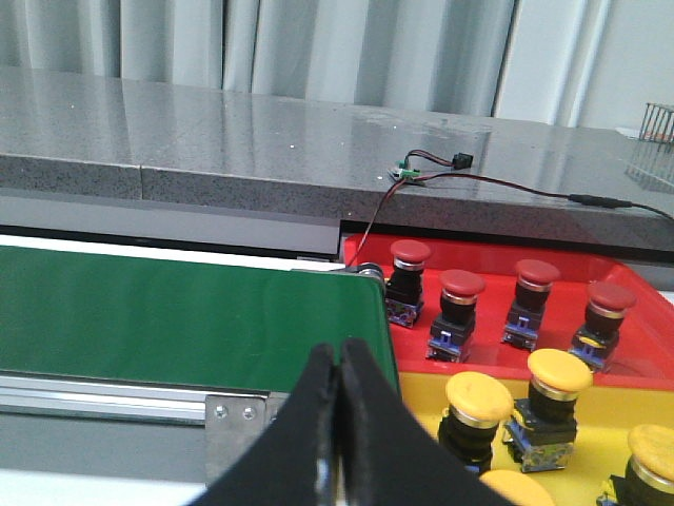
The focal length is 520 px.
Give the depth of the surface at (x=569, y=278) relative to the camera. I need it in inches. approximately 24.1 inches
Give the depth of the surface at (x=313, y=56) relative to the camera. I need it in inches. approximately 46.1 inches
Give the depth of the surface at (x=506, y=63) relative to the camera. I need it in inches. approximately 45.1 inches
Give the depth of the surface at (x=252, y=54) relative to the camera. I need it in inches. approximately 44.3 inches
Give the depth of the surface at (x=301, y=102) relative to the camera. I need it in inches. approximately 42.5 inches
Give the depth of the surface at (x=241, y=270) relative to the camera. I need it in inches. approximately 16.4 inches
